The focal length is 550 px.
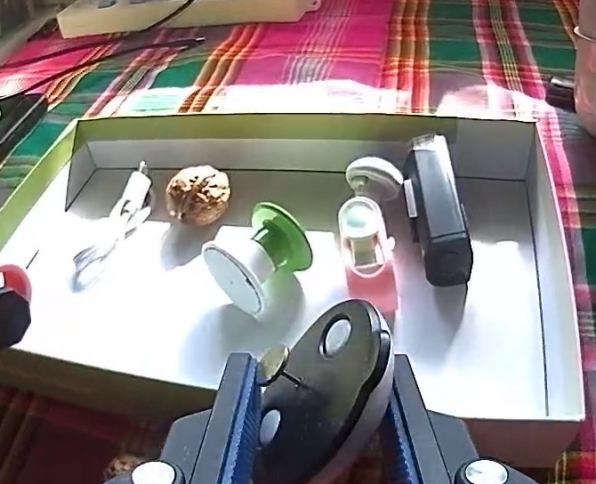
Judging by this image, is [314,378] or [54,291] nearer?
[314,378]

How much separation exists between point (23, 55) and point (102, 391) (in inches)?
17.72

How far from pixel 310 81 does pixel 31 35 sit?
38.5cm

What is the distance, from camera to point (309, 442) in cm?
9.6

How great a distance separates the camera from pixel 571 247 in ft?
0.721

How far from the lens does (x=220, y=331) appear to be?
21.4 cm

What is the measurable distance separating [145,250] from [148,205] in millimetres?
28

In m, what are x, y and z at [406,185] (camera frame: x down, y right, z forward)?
(-0.024, 0.046, 0.229)

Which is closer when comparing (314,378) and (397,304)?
(314,378)

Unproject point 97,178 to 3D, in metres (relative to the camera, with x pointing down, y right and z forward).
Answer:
(-0.036, -0.116, 0.299)

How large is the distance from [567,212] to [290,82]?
19.6cm

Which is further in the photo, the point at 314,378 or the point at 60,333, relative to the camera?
the point at 60,333

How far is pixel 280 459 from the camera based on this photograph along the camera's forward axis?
10.1 centimetres

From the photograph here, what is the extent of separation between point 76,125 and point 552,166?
257mm

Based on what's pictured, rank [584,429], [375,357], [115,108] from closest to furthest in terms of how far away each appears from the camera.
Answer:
1. [375,357]
2. [584,429]
3. [115,108]

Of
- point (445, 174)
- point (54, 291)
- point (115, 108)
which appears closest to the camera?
point (445, 174)

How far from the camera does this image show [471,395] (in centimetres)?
17.8

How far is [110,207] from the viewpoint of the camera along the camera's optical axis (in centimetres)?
27.9

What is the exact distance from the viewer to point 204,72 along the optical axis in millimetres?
375

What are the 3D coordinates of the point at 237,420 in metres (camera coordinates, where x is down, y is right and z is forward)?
(0.032, -0.011, 0.093)

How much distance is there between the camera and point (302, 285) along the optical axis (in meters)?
0.225

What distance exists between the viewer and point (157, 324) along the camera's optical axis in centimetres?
22.0

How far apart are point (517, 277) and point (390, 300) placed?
5.7cm
